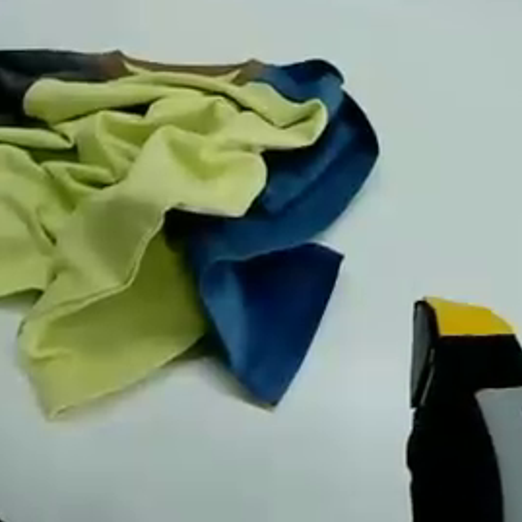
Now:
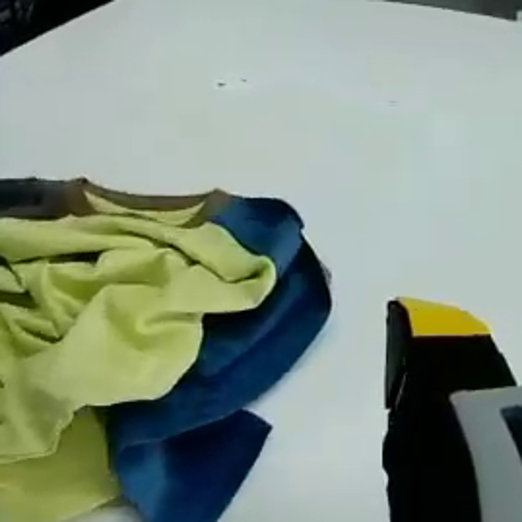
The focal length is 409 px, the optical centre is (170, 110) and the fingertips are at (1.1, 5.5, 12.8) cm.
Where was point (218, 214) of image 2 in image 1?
[258, 76]
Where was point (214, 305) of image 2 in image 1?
[272, 141]
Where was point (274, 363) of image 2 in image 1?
[334, 200]
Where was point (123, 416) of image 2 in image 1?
[204, 232]
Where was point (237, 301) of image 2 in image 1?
[293, 140]
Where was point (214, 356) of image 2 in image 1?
[277, 191]
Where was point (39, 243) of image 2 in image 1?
[86, 97]
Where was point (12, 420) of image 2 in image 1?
[75, 263]
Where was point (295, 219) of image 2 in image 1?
[335, 75]
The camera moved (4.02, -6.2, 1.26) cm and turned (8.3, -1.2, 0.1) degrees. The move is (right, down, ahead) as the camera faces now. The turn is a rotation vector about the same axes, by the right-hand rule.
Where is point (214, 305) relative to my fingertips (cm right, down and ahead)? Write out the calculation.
In image 1: (272, 141)
Lens distortion: too large to triangulate
Estimated depth ≈ 21.7 cm
Right of the camera ≈ 2.5 cm
Down from the camera ≈ 11.3 cm
From the fingertips = (right, down, depth) - fingertips = (2.5, 11.3, 21.7) - (1.1, 5.5, 12.8) = (1.4, 5.8, 8.9) cm
If I closed now, would that point be between the fingertips? no
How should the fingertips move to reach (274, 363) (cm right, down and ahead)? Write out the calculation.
In image 1: (334, 200)
Lens distortion: too large to triangulate
Estimated depth ≈ 19.8 cm
Right of the camera ≈ 6.0 cm
Down from the camera ≈ 14.6 cm
From the fingertips = (right, down, depth) - fingertips = (6.0, 14.6, 19.8) - (1.1, 5.5, 12.8) = (4.9, 9.1, 7.0) cm
If I closed now, would that point be between the fingertips? no
